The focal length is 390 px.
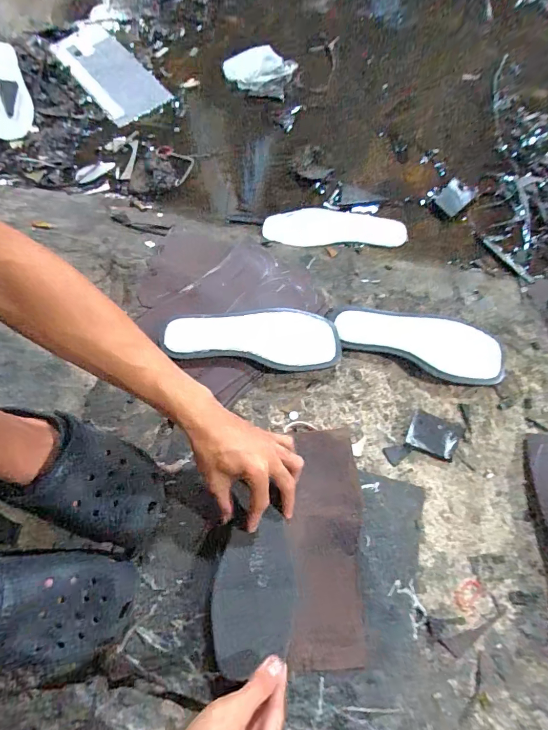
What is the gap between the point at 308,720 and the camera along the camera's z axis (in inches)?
15.61

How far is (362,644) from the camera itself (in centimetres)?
42.0

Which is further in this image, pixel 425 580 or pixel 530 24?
pixel 530 24

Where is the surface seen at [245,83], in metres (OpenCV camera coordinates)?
(-0.059, -0.574, 0.786)

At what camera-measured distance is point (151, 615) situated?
0.43 m

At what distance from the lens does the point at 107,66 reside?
87.8 centimetres

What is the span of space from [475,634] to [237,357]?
0.43 metres

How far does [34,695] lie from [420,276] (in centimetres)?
73.6

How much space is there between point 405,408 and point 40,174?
78.9 centimetres

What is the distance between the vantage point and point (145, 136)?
2.482 feet

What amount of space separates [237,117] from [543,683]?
99.4 cm

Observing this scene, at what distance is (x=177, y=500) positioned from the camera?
469 mm

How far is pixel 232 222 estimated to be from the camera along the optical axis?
68.6 centimetres

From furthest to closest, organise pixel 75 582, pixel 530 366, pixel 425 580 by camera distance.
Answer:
pixel 530 366 > pixel 425 580 > pixel 75 582

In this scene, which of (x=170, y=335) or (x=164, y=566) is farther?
(x=170, y=335)

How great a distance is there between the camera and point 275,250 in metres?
0.62

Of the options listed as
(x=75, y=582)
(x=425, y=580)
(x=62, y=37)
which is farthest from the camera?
(x=62, y=37)

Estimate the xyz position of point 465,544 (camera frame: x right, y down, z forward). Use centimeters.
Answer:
(23.6, 22.2, 47.5)

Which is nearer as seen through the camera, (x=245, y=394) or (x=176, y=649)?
(x=176, y=649)

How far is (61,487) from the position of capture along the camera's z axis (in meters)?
0.43

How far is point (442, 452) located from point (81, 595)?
45.3 centimetres

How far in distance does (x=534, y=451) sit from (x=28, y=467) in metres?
0.61

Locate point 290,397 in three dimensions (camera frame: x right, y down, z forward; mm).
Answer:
(22, 45, 531)
